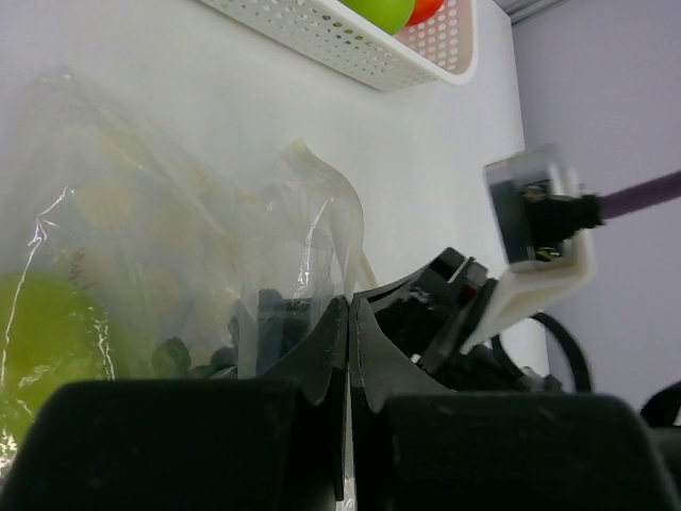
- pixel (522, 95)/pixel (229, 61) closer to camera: pixel (229, 61)
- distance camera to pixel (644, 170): 64.0 cm
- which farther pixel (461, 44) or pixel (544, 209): pixel (461, 44)
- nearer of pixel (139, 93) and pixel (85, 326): pixel (85, 326)
